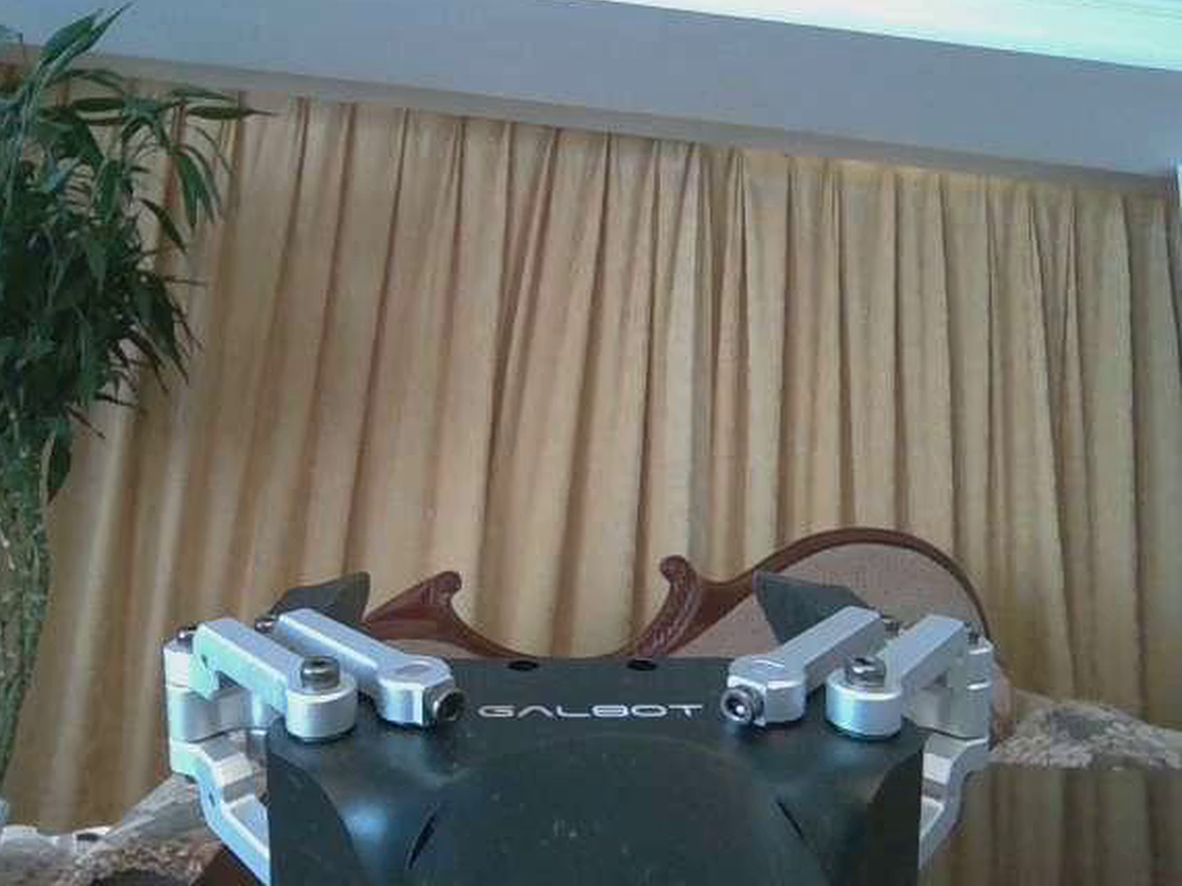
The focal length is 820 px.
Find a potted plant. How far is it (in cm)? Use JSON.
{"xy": [19, 297], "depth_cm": 172.4}
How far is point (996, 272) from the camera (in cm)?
282.3
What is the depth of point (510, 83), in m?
2.377
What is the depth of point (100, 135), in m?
2.211
